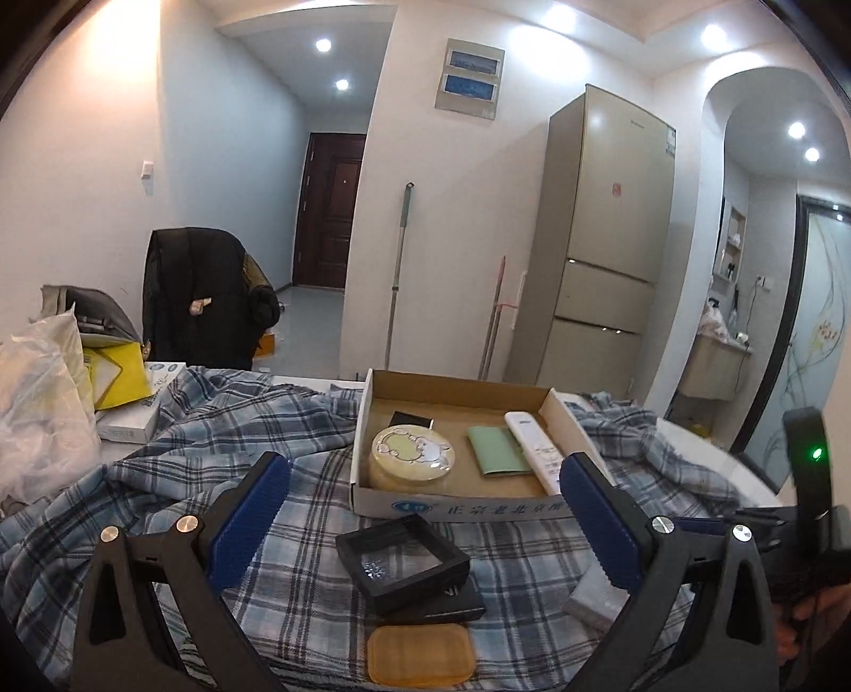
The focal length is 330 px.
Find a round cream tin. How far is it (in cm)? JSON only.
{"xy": [413, 458], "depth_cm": 24.9}
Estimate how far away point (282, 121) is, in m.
2.590
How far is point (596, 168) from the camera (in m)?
1.031
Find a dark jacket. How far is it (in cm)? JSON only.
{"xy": [202, 298], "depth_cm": 113.0}
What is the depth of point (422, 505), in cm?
23.4
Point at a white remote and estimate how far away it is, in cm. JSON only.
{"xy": [535, 450], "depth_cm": 32.4}
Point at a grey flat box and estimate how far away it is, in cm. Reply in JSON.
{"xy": [599, 599], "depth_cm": 16.0}
